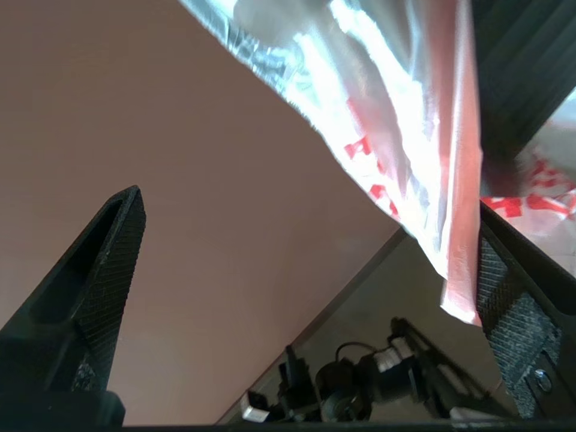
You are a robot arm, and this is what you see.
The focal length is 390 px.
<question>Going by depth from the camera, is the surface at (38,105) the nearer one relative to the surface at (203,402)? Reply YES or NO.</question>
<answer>YES</answer>
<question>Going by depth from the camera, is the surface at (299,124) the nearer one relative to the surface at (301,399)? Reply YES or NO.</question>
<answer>NO</answer>
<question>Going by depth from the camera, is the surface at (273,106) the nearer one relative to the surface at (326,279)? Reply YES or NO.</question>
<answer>YES</answer>
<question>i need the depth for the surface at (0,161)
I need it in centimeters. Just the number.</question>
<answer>69.3</answer>
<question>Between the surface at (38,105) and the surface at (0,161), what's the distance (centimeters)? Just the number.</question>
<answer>13.1</answer>
